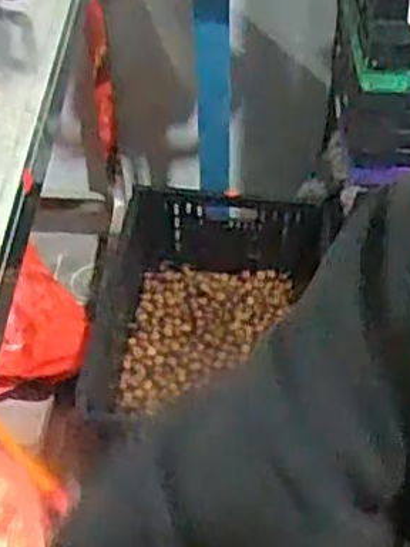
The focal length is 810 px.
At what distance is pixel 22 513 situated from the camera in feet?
3.418

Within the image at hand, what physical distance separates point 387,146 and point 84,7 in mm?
580

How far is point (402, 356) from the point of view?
32.0 cm

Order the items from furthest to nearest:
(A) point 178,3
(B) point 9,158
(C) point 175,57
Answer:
(C) point 175,57 > (A) point 178,3 > (B) point 9,158

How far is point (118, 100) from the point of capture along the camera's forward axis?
1794 millimetres

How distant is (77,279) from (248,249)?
1.622ft

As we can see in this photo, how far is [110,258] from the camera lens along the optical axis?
1975 mm

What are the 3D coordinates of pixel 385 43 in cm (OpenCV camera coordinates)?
(29.5, -37.0, 136.6)

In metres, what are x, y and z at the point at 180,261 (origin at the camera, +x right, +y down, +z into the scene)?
(-0.048, -0.021, 1.677)

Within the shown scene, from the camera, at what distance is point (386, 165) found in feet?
5.044

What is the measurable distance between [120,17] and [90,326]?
1.786ft

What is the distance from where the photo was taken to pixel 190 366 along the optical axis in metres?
1.532

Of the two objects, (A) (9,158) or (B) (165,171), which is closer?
(A) (9,158)

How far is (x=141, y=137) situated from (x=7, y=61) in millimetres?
624

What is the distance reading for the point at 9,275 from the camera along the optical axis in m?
0.925

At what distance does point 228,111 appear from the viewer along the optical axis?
179.7 centimetres

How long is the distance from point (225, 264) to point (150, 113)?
0.374 m

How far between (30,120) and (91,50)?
692 mm

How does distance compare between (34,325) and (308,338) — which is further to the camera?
(34,325)

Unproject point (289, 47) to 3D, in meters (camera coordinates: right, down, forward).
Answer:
(0.176, -0.451, 1.719)

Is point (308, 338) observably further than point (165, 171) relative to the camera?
No

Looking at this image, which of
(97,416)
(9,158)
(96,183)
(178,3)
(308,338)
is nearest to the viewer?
(308,338)

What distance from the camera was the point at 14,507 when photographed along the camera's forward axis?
103.7 cm
